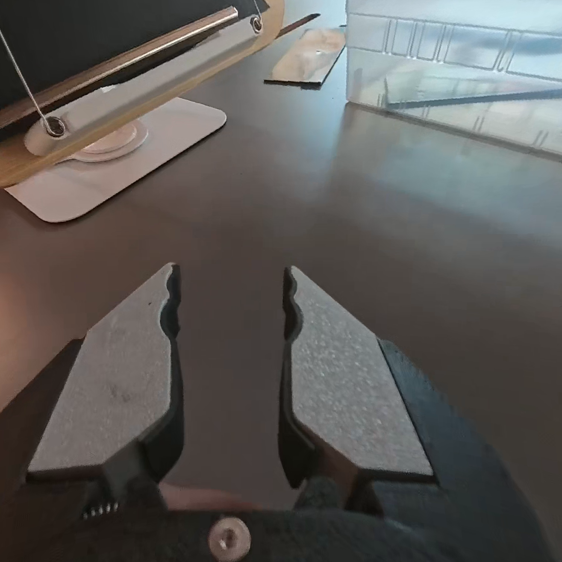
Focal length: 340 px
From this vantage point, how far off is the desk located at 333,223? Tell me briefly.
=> Depth: 27.0 centimeters.
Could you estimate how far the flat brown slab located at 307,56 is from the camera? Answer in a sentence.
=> The camera is 48.6 centimeters from the flat brown slab located at 307,56.
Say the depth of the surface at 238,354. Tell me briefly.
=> 19.7 centimeters.
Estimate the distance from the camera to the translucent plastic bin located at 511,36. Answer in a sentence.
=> It's about 27.9 centimeters away.
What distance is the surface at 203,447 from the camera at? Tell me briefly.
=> Somewhere near 16.3 centimeters.
